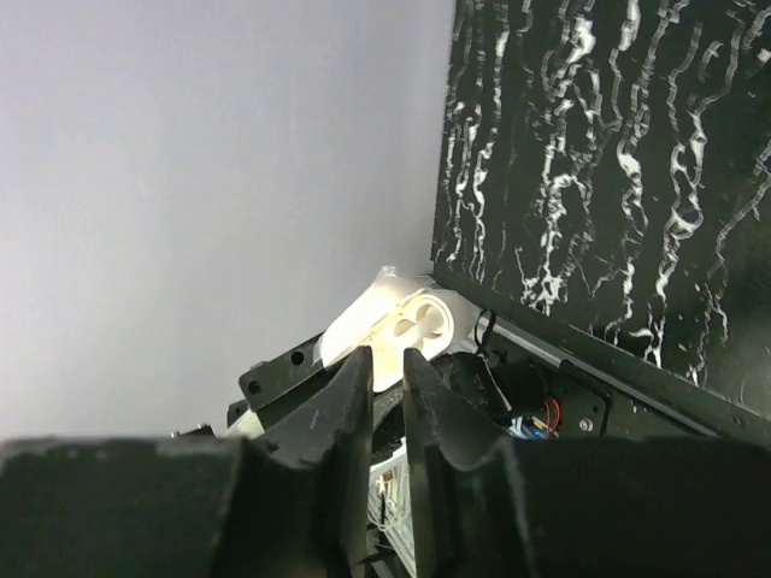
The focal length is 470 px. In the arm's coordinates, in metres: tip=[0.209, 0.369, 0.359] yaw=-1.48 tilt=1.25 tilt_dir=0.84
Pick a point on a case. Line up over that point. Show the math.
Case: pixel (416, 325)
Where the gripper would land: right of the image
Offset right in the image ≈ -0.028 m
Offset up in the image ≈ 0.004 m
Image right, in the arm's axes = (cos(yaw), sin(yaw)) = (cos(-1.48), sin(-1.48)) = (0.091, -0.996)
Image up, in the arm's axes = (-sin(yaw), cos(yaw)) = (0.996, 0.091)
Move = offset right × image right + offset up × image up = -0.028 × (0.091, -0.996) + 0.004 × (0.996, 0.091) = (0.001, 0.028) m
Target = tip + move = (0.209, 0.369) + (0.001, 0.028) = (0.210, 0.397) m
Distance to move = √(0.001² + 0.028²) = 0.028 m
Lined up before moving (within 0.02 m)? 0.028 ≥ 0.02, so no
